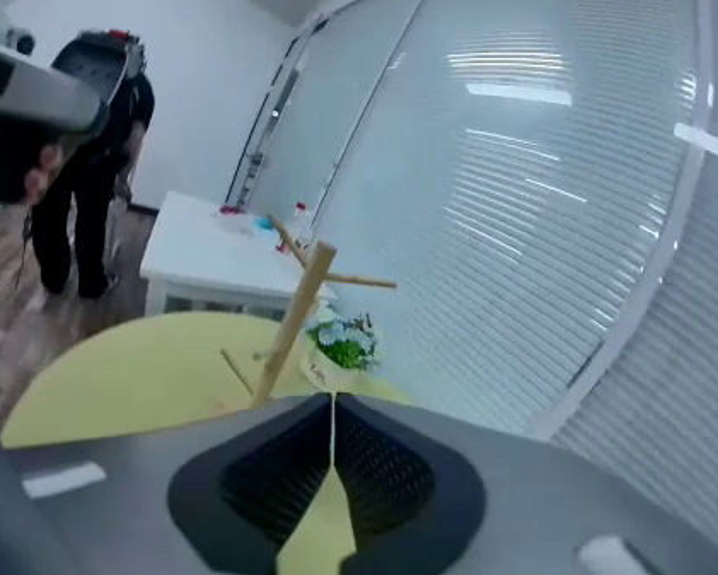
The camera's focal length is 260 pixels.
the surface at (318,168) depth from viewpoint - 117cm.
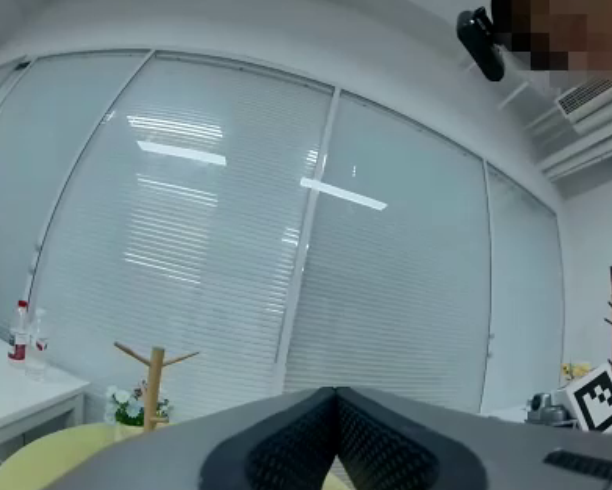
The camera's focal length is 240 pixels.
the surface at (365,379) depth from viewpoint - 83cm.
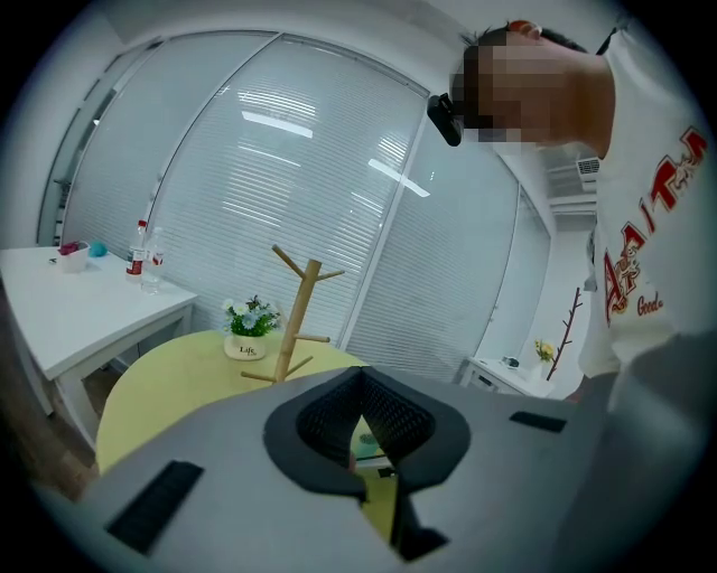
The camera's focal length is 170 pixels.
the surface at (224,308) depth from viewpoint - 37cm.
